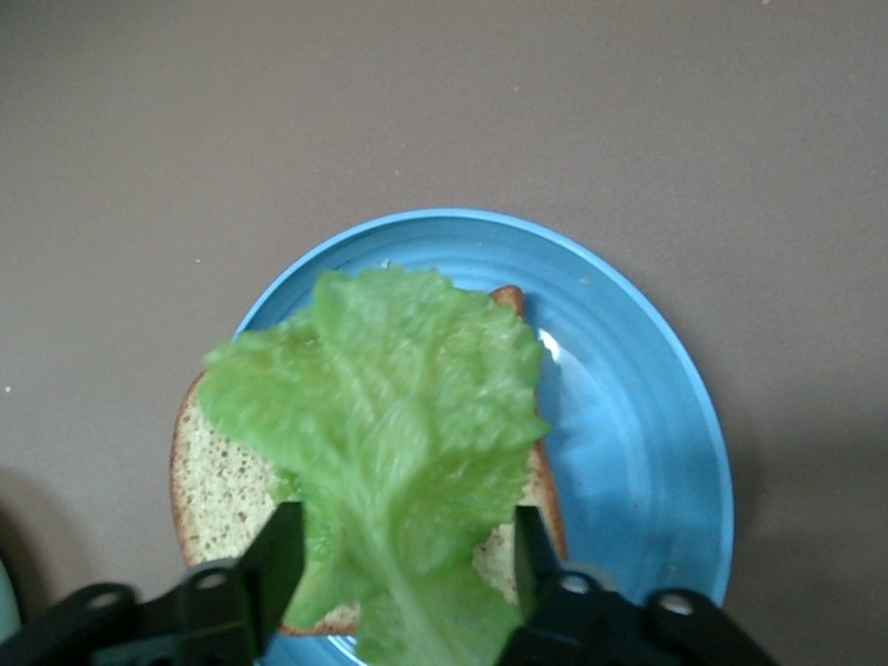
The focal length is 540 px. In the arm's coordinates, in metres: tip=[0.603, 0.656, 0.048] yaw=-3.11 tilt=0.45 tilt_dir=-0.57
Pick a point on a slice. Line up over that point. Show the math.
Slice: at (219, 482)
Spot straight below the gripper: (412, 530)
Offset right in the picture ≈ -0.080 m
Offset up in the picture ≈ 0.011 m
Picture right, in the arm's axes = (cos(yaw), sin(yaw)) = (cos(-3.11), sin(-3.11)) = (-1.000, -0.032)
Picture up, in the arm's axes = (-sin(yaw), cos(yaw)) = (0.032, -1.000)
Move = offset right × picture right + offset up × picture up = -0.080 × (-1.000, -0.032) + 0.011 × (0.032, -1.000) = (0.080, -0.008) m
Target = tip + move = (0.603, 0.656) + (0.080, -0.008) = (0.683, 0.648) m
Distance to move = √(0.080² + (-0.008)²) = 0.080 m
Lined up before moving (within 0.02 m)? 0.080 ≥ 0.02, so no
